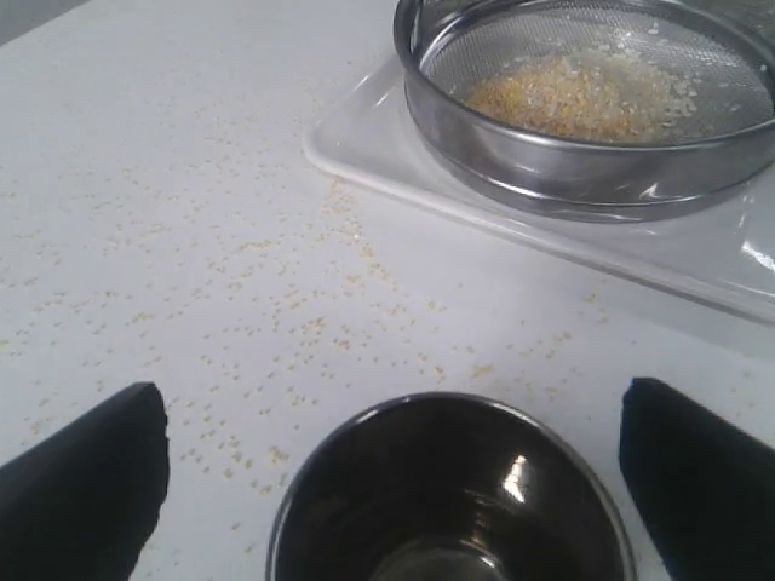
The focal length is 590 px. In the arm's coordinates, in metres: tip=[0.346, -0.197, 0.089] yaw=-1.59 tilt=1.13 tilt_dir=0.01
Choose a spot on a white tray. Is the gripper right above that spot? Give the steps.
White tray: pixel (711, 254)
Where the gripper would land: (401, 508)
Offset right in the image: about 0.130 m
Offset up in the image: about 0.119 m
Image right, in the arm's axes = (cos(yaw), sin(yaw)) = (cos(-1.59), sin(-1.59)) = (-0.019, -1.000)
Image up, in the arm's axes = (-sin(yaw), cos(yaw)) = (1.000, -0.019)
Move = offset right * image right + offset up * image up = 0.130 * (-0.019, -1.000) + 0.119 * (1.000, -0.019) = (0.117, -0.132) m
Target = tip + move = (0.346, -0.197) + (0.117, -0.132) = (0.463, -0.329) m
Distance to move = sqrt(0.117^2 + (-0.132)^2) = 0.176 m
Lined up (within 0.02 m)? 0.176 >= 0.02, so no
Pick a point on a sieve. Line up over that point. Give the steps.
Sieve: pixel (711, 139)
Where the gripper would land: (401, 508)
Offset right in the image: about 0.120 m
Offset up in the image: about 0.134 m
Image right, in the arm's axes = (cos(yaw), sin(yaw)) = (cos(-1.59), sin(-1.59)) = (-0.019, -1.000)
Image up, in the arm's axes = (-sin(yaw), cos(yaw)) = (1.000, -0.019)
Move = offset right * image right + offset up * image up = 0.120 * (-0.019, -1.000) + 0.134 * (1.000, -0.019) = (0.132, -0.123) m
Target = tip + move = (0.346, -0.197) + (0.132, -0.123) = (0.478, -0.320) m
Distance to move = sqrt(0.132^2 + (-0.123)^2) = 0.180 m
Lined up before moving (within 0.02 m)? 0.180 >= 0.02, so no
